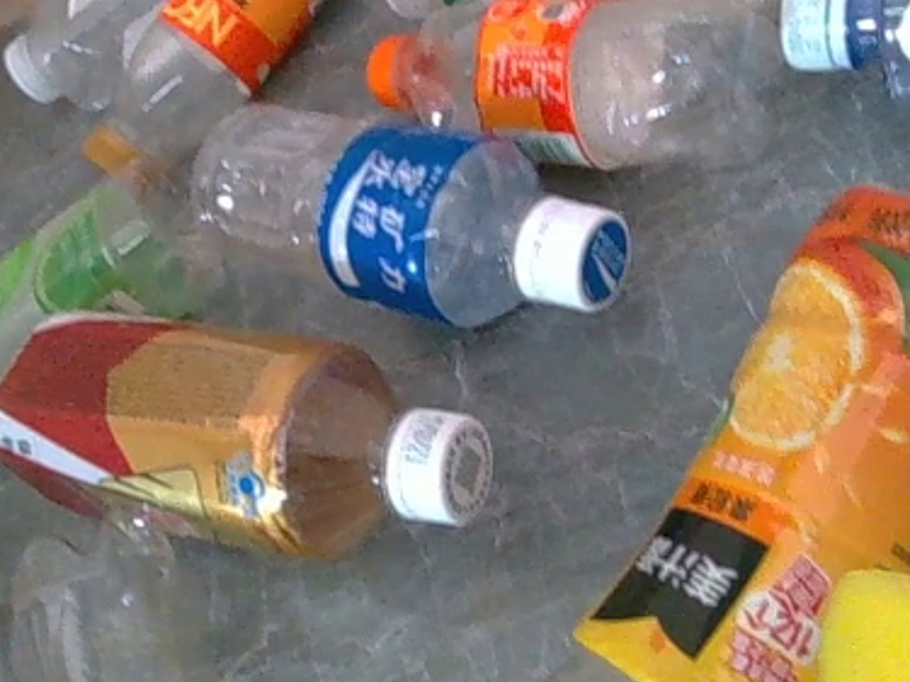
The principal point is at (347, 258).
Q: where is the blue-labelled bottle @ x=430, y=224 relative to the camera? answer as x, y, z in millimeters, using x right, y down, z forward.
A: [25, -10, 279]
